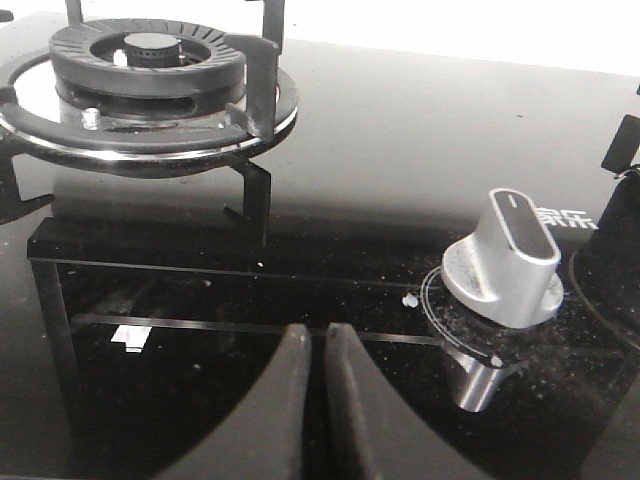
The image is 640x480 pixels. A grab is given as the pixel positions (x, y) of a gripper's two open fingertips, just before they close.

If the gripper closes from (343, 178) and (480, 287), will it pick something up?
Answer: No

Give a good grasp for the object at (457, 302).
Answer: [[411, 256], [589, 326]]

